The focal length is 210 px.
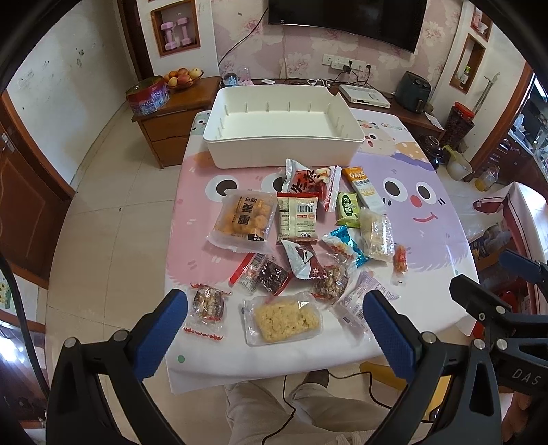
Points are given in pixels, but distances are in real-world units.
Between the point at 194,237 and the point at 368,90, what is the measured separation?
62.30 inches

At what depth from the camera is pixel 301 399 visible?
0.585 m

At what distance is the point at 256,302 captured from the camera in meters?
0.300

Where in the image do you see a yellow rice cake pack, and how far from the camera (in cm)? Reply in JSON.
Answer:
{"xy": [283, 320], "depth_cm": 26.4}

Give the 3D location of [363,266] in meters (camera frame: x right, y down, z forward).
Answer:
(0.154, 0.058, 0.329)

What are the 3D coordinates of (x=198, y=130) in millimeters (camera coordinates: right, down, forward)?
(-199, -271, 491)

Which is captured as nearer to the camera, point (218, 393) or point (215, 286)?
point (215, 286)

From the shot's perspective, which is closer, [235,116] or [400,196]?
[400,196]

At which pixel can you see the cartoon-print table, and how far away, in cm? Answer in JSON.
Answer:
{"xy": [438, 240], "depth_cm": 35.0}

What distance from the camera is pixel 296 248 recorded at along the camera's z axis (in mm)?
314

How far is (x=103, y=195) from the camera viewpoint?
4.035 ft

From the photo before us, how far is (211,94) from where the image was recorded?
94.5 centimetres

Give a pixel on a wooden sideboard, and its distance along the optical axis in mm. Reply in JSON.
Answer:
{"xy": [171, 113], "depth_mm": 931}

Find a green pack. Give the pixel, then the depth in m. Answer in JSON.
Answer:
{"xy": [348, 209], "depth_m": 0.359}

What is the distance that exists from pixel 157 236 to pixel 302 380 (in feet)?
3.518

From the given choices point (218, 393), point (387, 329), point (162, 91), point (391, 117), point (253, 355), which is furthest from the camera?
point (162, 91)

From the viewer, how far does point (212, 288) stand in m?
0.287

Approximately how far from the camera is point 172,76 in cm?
91.0

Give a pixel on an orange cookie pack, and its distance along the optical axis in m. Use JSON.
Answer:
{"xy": [245, 219], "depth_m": 0.316}

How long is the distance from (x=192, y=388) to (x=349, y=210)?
15.88 inches

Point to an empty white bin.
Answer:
(283,132)

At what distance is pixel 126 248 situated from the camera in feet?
3.415

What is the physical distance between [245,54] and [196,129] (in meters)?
1.096
